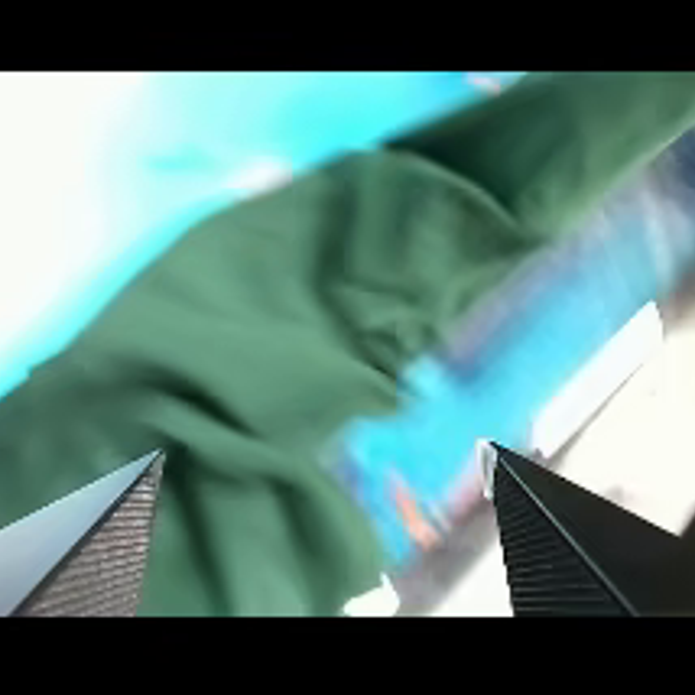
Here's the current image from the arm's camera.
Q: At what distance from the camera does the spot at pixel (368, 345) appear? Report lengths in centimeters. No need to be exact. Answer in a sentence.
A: The spot at pixel (368, 345) lies at roughly 46cm from the camera.
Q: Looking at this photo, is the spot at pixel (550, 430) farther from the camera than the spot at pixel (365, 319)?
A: Yep
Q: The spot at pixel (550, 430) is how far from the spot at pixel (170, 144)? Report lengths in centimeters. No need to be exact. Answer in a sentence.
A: The spot at pixel (170, 144) and the spot at pixel (550, 430) are 35cm apart.
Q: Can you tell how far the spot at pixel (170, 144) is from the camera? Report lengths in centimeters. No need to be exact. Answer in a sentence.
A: Measured from the camera, the spot at pixel (170, 144) is 38cm away.
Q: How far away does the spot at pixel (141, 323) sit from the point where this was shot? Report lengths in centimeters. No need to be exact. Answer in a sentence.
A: The depth of the spot at pixel (141, 323) is 37cm.
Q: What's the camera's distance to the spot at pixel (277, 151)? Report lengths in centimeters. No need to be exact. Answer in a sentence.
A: The depth of the spot at pixel (277, 151) is 41cm.
